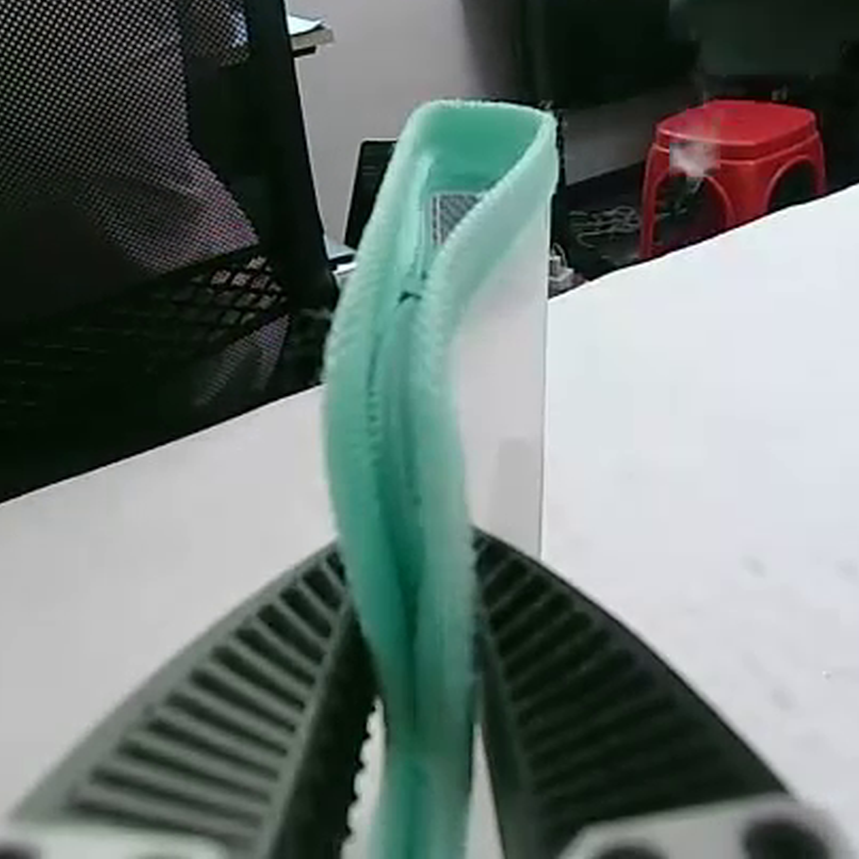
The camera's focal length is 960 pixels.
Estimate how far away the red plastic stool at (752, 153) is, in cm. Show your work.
Actual span ~ 35.7 cm
Endpoints: (643, 193), (817, 130)
Apparent span = sqrt((817 - 643)**2 + (193 - 130)**2) = 185 px
Distance = focal length * actual span / apparent span = 960 * 35.7 / 185 = 185.3 cm
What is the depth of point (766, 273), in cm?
56.3
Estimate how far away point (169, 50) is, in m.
0.704
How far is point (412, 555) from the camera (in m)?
0.112
